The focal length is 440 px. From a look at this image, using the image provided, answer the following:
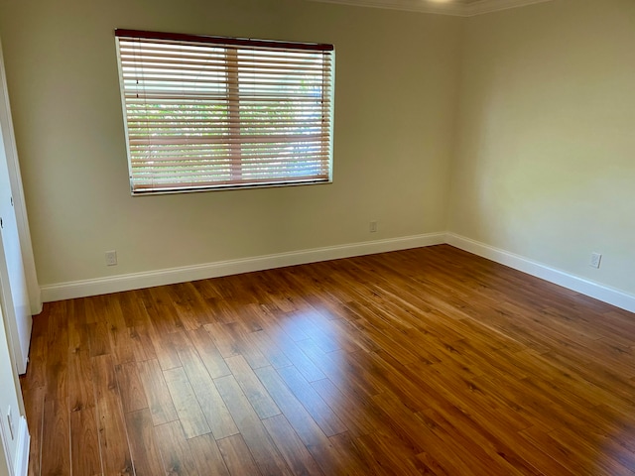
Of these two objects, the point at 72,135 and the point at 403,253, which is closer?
the point at 72,135

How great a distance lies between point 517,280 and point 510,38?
2.17 metres

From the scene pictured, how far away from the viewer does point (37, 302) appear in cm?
322

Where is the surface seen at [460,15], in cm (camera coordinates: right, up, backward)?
(141, 220, -438)

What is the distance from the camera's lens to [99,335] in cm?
294

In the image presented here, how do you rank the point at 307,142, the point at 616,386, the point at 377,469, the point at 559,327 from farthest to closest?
the point at 307,142, the point at 559,327, the point at 616,386, the point at 377,469

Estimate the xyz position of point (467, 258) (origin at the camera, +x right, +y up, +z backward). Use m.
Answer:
(1.55, -0.21, -4.58)

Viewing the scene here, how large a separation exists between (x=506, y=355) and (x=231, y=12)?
321 cm

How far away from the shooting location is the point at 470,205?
4695 millimetres

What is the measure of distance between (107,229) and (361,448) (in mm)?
2606

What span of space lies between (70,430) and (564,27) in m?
4.29

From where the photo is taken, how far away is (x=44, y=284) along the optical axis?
11.1 ft

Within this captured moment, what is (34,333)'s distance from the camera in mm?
2928

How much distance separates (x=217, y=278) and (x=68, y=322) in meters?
1.23

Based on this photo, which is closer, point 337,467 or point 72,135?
point 337,467

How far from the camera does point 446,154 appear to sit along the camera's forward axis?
4.78 m

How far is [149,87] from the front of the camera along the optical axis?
3398mm

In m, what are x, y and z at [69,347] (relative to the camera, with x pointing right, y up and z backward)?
(-1.55, -0.69, -2.78)

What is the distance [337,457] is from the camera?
6.32 ft

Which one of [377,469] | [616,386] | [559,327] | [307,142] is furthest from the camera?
[307,142]

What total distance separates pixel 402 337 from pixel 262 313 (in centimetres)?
103

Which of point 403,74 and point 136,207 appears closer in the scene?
point 136,207

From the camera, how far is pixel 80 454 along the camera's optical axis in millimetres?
1919
